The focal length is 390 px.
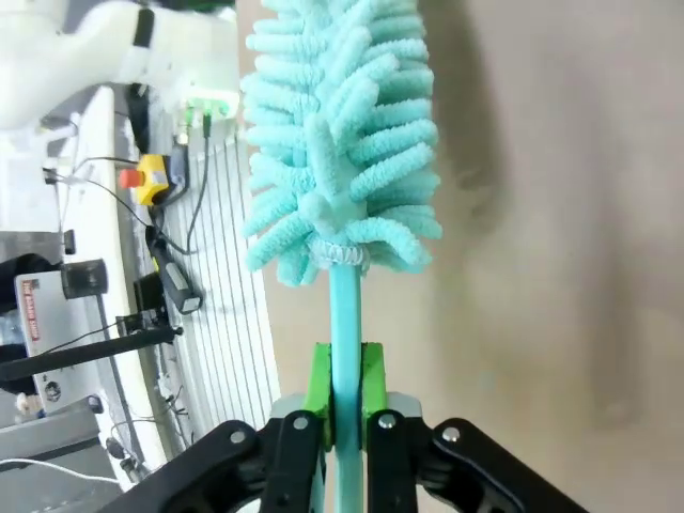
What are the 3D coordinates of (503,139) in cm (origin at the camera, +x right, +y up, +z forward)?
(9.3, 7.2, 20.2)

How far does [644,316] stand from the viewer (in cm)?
16.2

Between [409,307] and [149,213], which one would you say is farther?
[149,213]

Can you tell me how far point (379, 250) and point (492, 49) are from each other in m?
0.164

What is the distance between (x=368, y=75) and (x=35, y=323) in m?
1.000

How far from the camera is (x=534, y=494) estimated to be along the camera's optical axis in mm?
68

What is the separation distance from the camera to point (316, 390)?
0.374ft

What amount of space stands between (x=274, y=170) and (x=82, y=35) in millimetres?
414

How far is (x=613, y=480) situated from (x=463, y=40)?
11.59 inches

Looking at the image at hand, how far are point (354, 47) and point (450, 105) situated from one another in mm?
131

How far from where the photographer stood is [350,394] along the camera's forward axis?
0.118 meters

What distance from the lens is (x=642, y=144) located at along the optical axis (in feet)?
0.501

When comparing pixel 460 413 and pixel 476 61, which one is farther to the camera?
pixel 460 413

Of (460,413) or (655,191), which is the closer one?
(655,191)

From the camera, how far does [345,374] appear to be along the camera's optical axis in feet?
0.389

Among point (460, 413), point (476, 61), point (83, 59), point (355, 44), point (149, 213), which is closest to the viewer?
point (355, 44)

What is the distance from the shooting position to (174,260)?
72.2cm

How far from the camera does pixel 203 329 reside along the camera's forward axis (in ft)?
2.255

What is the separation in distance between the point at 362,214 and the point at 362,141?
22mm

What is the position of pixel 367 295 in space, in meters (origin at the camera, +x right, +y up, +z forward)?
(0.018, -0.023, 0.275)

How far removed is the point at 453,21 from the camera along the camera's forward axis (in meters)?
0.206

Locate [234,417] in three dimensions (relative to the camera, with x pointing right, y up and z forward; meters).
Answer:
(-0.199, -0.283, 0.656)

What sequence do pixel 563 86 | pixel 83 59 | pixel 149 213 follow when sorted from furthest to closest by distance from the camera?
pixel 149 213
pixel 83 59
pixel 563 86
